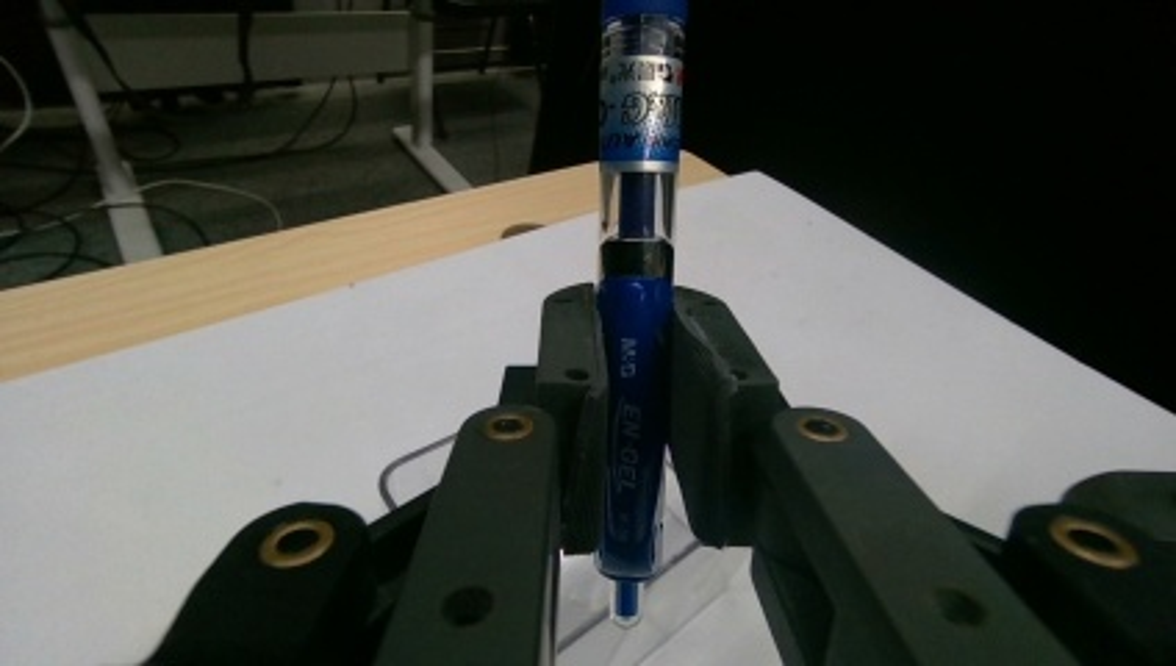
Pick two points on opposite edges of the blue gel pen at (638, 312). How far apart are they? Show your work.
Real span: about 1.2 cm
Opposite edges: (601, 311), (670, 314)
Apparent span = sqrt((670 - 601)^2 + (314 - 311)^2) = 69 px
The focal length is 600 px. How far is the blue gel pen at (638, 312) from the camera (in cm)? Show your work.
Depth = focal length * real span / apparent span = 600 * 1.2 / 69 = 10.4 cm
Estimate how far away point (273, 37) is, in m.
1.354
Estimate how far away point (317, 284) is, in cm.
37.7
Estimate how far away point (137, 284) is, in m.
0.350
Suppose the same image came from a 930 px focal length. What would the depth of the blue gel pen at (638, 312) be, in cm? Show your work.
Depth = focal length * real span / apparent span = 930 * 1.2 / 69 = 16.2 cm
